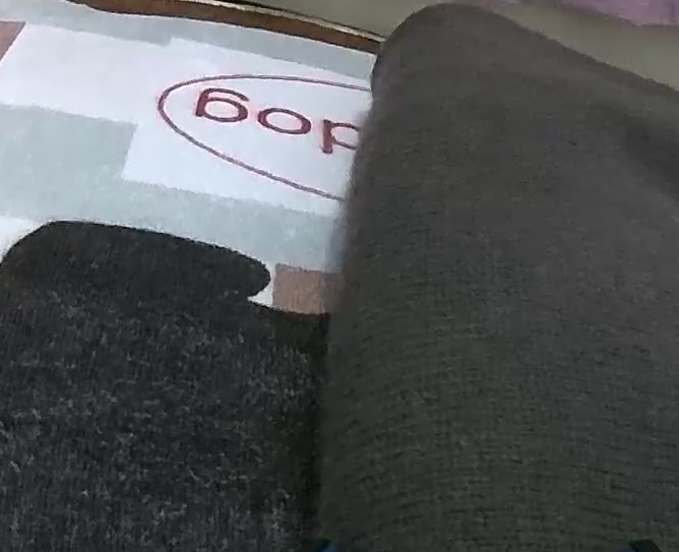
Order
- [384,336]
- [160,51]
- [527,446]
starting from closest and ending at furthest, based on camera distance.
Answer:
[527,446] < [384,336] < [160,51]

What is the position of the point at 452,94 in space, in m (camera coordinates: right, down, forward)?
(0.034, -0.057, 0.232)

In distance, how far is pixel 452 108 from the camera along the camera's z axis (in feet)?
0.743

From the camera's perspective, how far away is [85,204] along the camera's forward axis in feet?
0.860

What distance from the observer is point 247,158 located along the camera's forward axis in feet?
0.993

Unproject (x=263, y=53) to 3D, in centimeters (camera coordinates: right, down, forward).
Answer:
(-3.9, -10.8, 36.0)

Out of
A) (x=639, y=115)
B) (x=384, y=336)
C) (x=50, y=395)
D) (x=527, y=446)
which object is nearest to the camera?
(x=527, y=446)

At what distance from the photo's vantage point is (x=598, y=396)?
160 millimetres

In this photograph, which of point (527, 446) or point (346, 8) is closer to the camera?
point (527, 446)

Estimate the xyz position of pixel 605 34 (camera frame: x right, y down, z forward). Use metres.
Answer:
(0.139, -0.136, 0.387)

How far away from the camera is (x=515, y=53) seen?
0.851 feet

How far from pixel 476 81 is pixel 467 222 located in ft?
0.229

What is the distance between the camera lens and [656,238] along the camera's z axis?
0.685ft

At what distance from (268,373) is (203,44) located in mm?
188

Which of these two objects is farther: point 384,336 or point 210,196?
point 210,196

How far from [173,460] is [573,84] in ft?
0.577

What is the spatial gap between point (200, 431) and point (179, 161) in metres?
0.119

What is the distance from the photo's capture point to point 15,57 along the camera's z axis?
309mm

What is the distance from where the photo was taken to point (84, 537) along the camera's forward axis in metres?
0.182

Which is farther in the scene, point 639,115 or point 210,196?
point 210,196

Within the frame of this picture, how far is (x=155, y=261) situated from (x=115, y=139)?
0.217ft

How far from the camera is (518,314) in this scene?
17.1 cm

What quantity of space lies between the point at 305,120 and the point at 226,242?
3.45 inches
